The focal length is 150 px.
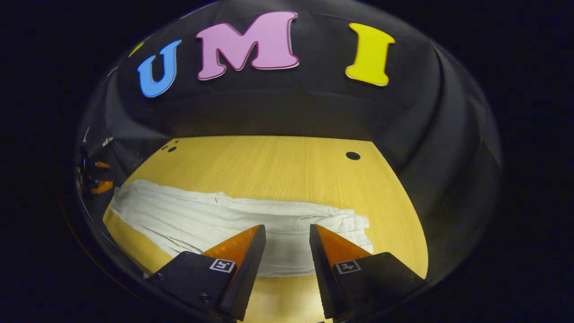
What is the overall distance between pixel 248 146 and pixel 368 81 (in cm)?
53.1

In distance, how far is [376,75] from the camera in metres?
0.332

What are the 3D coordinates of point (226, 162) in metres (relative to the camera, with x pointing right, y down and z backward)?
(-0.211, -0.012, -0.464)

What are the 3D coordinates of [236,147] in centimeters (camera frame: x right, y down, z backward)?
(-20.6, -7.8, -54.0)

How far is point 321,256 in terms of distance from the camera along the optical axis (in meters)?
0.083

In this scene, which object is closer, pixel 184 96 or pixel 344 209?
pixel 344 209

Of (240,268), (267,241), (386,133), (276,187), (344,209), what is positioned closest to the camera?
(240,268)

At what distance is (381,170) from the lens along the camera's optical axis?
41.1 centimetres

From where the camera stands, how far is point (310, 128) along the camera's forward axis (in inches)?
22.36

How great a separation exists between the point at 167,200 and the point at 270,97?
0.497 metres

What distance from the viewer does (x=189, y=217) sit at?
253 millimetres

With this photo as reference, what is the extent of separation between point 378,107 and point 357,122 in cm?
11.9

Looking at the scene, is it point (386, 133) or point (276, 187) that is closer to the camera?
point (276, 187)

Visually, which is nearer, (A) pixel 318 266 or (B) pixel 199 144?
(A) pixel 318 266

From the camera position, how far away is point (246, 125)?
564 millimetres

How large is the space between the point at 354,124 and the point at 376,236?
1.579ft

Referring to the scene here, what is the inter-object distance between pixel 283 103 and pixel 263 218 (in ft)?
1.394

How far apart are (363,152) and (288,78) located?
410mm

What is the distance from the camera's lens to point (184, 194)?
1.020 ft

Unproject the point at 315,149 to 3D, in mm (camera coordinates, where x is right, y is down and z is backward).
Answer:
(101, -68, -528)

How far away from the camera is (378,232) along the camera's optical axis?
0.225 m

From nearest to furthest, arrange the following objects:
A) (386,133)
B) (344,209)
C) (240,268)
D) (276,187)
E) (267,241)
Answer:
(240,268) < (267,241) < (344,209) < (276,187) < (386,133)

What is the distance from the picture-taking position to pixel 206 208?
0.281 meters
